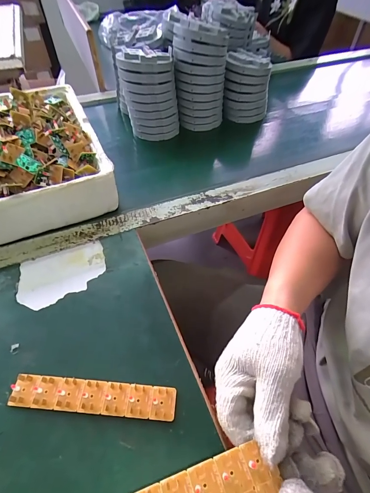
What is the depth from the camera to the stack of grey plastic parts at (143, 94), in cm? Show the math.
Opposite edges: (143, 47), (152, 141)
Physical span parallel to the image plane ≈ 19.0 cm
Apparent span = √((152 − 143)² + (141 − 47)²) = 94 px
Focal length ≈ 280 px
Distance = focal length × physical span / apparent span = 280 × 19.0 / 94 = 56.6 cm
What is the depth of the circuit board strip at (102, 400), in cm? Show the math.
Opposite edges: (10, 388), (176, 404)
Physical span parallel to the image plane ≈ 16.9 cm
Apparent span = √((176 − 10)² + (404 − 388)²) = 167 px
Distance = focal length × physical span / apparent span = 280 × 16.9 / 167 = 28.3 cm
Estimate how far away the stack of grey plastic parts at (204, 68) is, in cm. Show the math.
Opposite edges: (201, 21), (193, 131)
Physical span parallel to the image plane ≈ 21.8 cm
Apparent span = √((201 − 193)² + (131 − 21)²) = 110 px
Distance = focal length × physical span / apparent span = 280 × 21.8 / 110 = 55.5 cm
